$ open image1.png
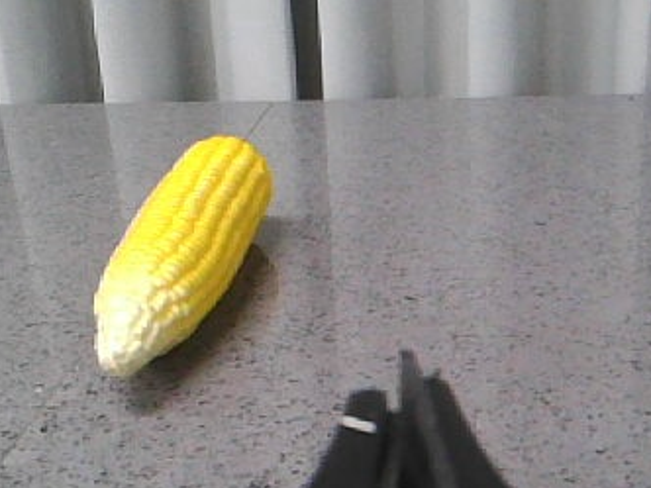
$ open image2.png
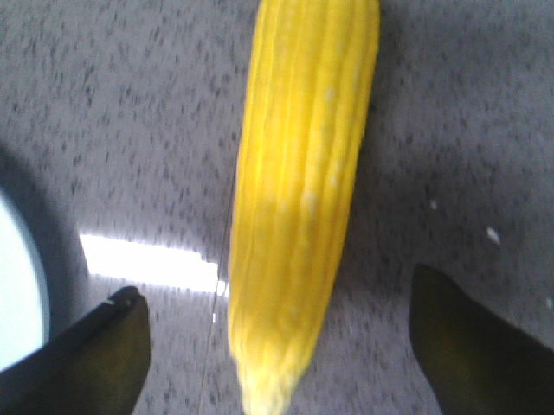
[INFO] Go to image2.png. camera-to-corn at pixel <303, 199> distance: 15.8 centimeters
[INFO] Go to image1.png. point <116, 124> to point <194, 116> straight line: 5.6 centimeters
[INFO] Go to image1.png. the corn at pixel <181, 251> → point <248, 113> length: 37.5 centimeters
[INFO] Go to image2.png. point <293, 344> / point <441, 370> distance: 7.6 centimeters
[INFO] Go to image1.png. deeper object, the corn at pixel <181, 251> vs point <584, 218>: Point <584, 218>
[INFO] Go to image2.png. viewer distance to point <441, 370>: 10.0 centimeters
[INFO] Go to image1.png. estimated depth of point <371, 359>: 36.0 centimeters
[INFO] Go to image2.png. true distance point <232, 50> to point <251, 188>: 7.7 centimeters
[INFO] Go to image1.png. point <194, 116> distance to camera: 72.1 centimeters
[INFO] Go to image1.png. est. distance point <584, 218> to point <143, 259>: 23.1 centimeters
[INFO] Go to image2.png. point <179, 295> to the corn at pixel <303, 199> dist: 8.9 centimeters
